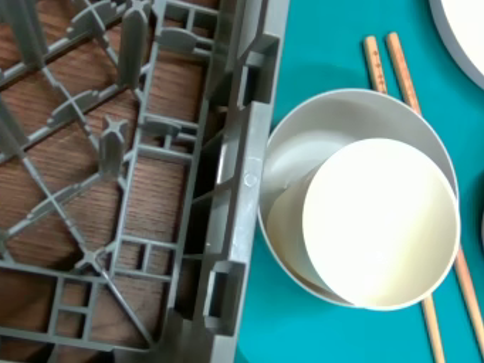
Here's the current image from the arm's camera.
Q: If you stood opposite the camera facing the lens, which side is the white cup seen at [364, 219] on, left or right?
A: left
Q: Would pulling the white cup to the right bring it closer to the centre of the photo?
A: no
